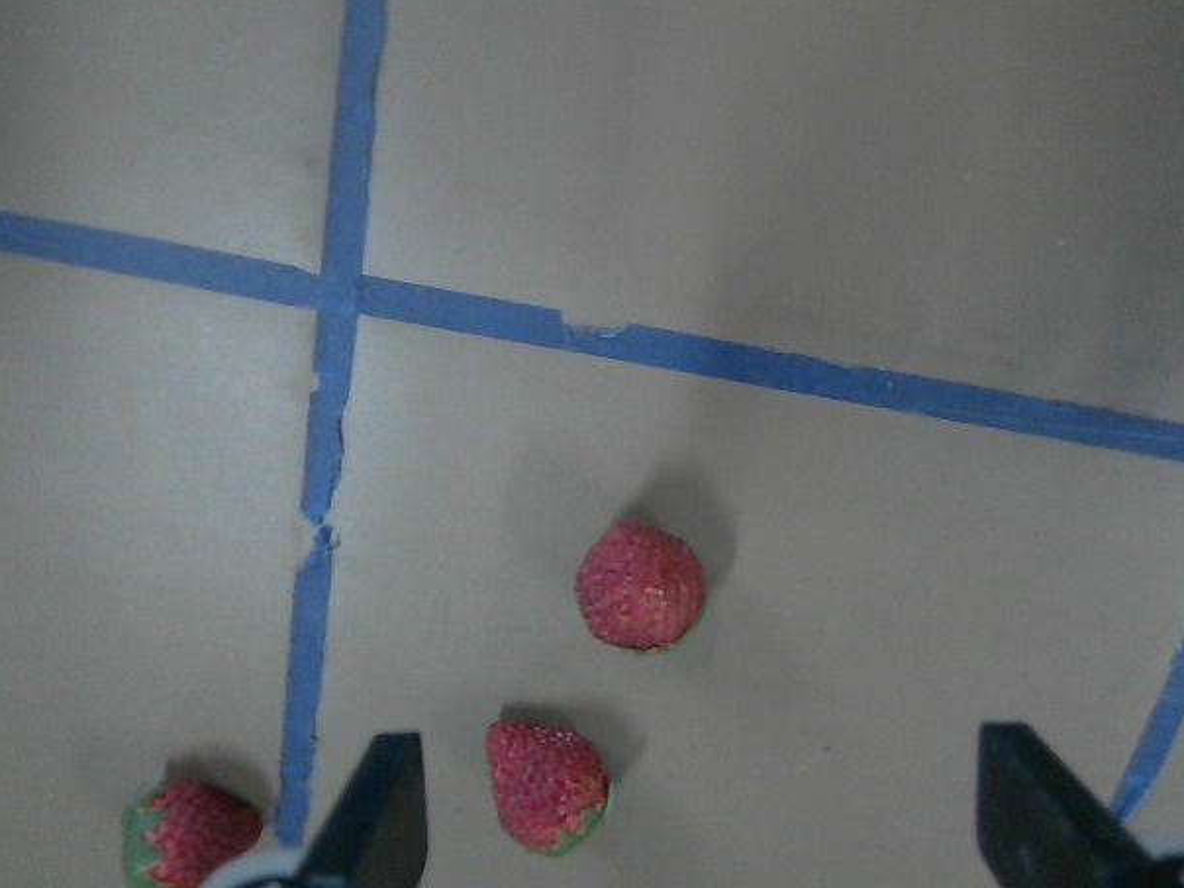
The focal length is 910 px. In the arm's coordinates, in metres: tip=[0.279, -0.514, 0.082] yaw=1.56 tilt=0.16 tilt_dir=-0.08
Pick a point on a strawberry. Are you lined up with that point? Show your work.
Strawberry: at (551, 785)
Going straight down, the gripper lands at: (682, 601)
Offset right in the image ≈ -0.033 m
Offset up in the image ≈ -0.055 m
Image right, in the arm's axes = (cos(yaw), sin(yaw)) = (cos(1.56), sin(1.56)) = (0.011, 1.000)
Image up, in the arm's axes = (-sin(yaw), cos(yaw)) = (-1.000, 0.011)
Move = offset right × image right + offset up × image up = -0.033 × (0.011, 1.000) + (-0.055) × (-1.000, 0.011) = (0.055, -0.034) m
Target = tip + move = (0.279, -0.514) + (0.055, -0.034) = (0.334, -0.548) m
Distance to move = √(0.055² + (-0.034)²) = 0.065 m
Lined up (within 0.02 m)? 0.065 ≥ 0.02, so no
